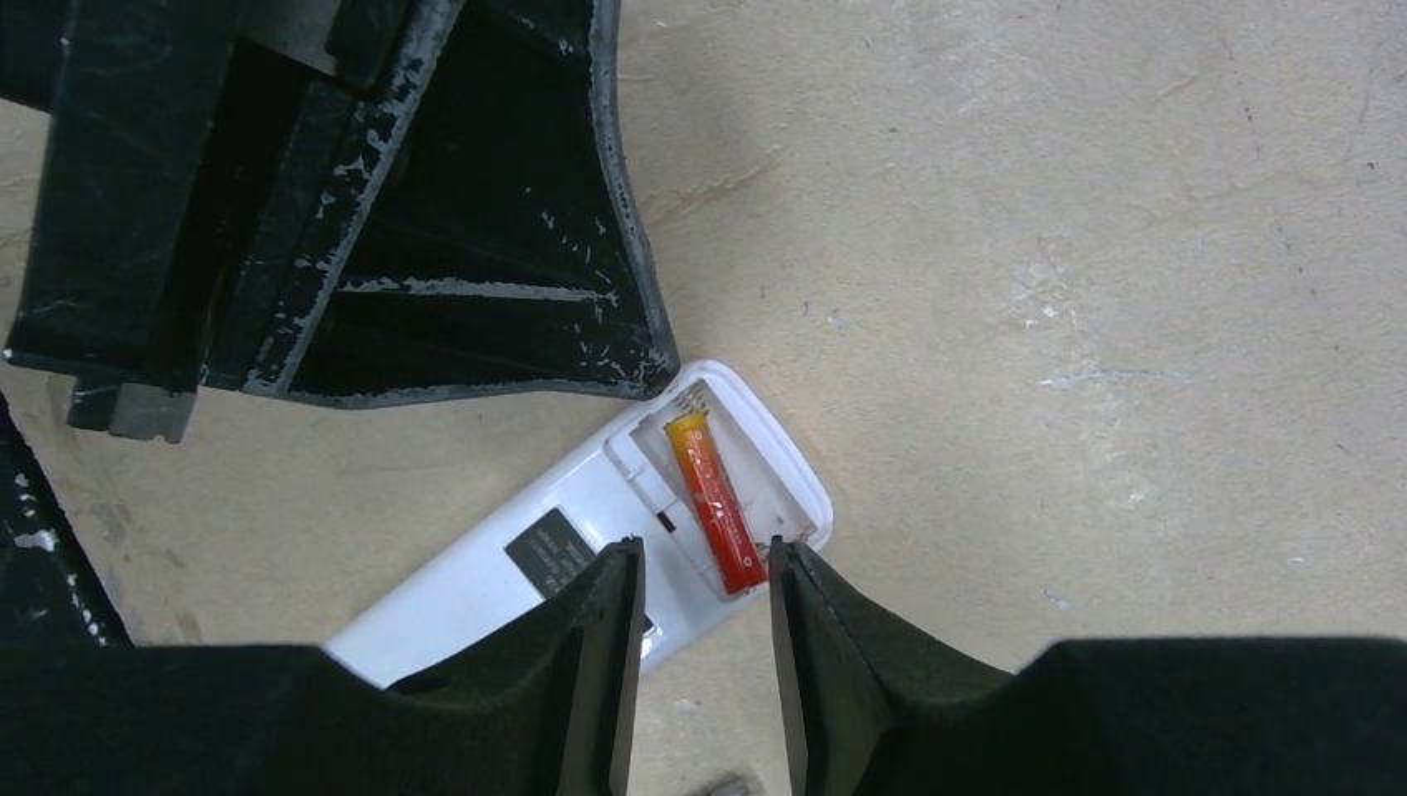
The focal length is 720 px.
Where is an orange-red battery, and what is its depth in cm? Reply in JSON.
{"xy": [691, 440], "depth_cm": 16.7}
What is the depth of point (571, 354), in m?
0.138
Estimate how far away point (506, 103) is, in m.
0.096
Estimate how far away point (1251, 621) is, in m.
0.179
